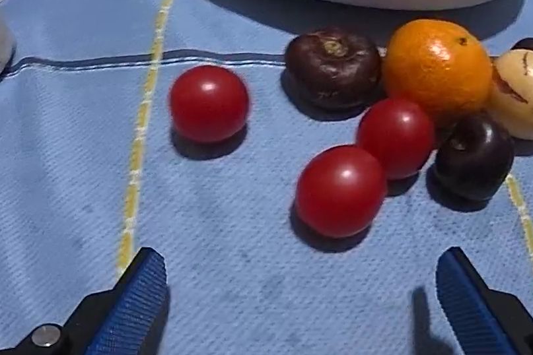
Q: If a banner gradually covered the image from the top down, which of the dark fruit at pixel (472, 161) or the orange at pixel (436, 66) would be hidden first?
A: the orange
Q: If the red tomato at pixel (340, 191) were turned to face away from the dark fruit at pixel (472, 161), which way would it face in the image, left or right?
A: left
Q: When the dark fruit at pixel (472, 161) and the red tomato at pixel (340, 191) are slid together sideways, which edge of the dark fruit at pixel (472, 161) makes contact, left or right?
A: left
